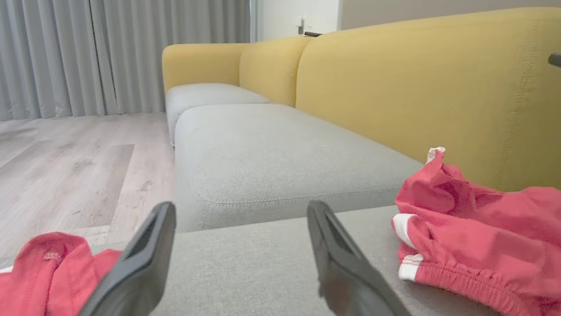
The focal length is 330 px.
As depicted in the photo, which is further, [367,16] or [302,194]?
[367,16]

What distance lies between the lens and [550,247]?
0.31 metres

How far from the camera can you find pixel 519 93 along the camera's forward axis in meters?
0.69

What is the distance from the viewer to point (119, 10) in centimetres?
308.0

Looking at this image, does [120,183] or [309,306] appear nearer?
[309,306]

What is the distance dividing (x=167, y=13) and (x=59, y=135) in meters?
1.62

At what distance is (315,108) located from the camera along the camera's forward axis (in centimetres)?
148.7

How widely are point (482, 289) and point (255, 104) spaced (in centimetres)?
133.1

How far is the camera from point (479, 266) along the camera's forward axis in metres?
0.27

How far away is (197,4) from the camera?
10.884ft

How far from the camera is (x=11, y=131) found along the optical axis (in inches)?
97.36

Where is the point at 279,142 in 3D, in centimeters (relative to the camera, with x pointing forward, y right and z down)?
(83.2, -0.3, -3.7)

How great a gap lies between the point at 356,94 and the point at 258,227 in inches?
34.77

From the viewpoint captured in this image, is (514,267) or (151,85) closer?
(514,267)

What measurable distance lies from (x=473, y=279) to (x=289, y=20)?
2.48 metres

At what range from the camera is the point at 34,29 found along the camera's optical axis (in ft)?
9.35

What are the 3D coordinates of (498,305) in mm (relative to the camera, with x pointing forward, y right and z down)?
(250, 160, 109)

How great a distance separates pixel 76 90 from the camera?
310.1cm

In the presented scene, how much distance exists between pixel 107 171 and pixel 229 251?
1558 millimetres

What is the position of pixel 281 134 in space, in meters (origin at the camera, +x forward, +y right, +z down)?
(0.924, 0.002, -0.063)

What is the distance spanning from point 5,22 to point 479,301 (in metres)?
3.88

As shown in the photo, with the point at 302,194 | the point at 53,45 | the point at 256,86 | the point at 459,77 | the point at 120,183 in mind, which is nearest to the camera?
the point at 302,194

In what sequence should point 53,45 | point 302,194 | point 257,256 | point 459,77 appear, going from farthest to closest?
1. point 53,45
2. point 459,77
3. point 302,194
4. point 257,256
